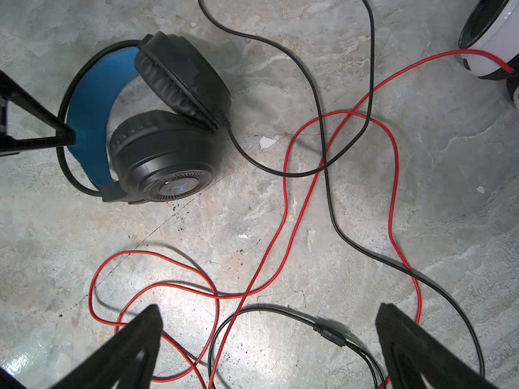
On the horizontal interval spanning the centers of the black headphones seen at (x=164, y=153) and the small white scrap seen at (x=265, y=142), which end, left or right, is the small white scrap seen at (x=265, y=142) at?
Answer:
right
If the arm must approach the black headphones seen at (x=164, y=153) from the side without crossing over the small white scrap seen at (x=265, y=142) in the image, should it come from the right or left?
Answer:
left
